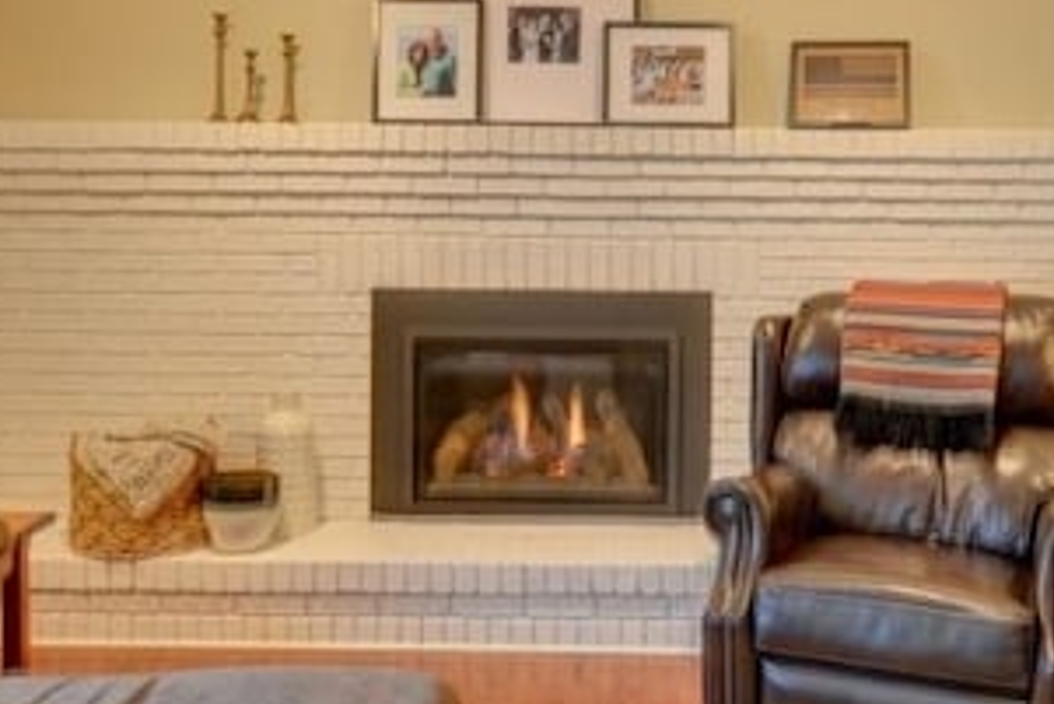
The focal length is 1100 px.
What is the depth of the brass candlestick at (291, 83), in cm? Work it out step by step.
Endpoints: (290, 32), (289, 123)
Physical size ≈ 28.2 cm
Apparent size = √((290 − 289)² + (123 − 32)²) = 91 px
Distance from the camera = focal length × physical size / apparent size = 1100 × 28.2 / 91 = 340.9 cm
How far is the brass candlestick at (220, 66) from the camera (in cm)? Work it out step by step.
Endpoints: (220, 10), (220, 121)
Physical size ≈ 34.6 cm
Apparent size = 121 − 10 = 111 px
Distance from the camera = focal length × physical size / apparent size = 1100 × 34.6 / 111 = 342.9 cm
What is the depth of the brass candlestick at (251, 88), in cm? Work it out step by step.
Endpoints: (256, 47), (250, 122)
Physical size ≈ 23.4 cm
Apparent size = √((256 − 250)² + (122 − 47)²) = 75 px
Distance from the camera = focal length × physical size / apparent size = 1100 × 23.4 / 75 = 343.2 cm
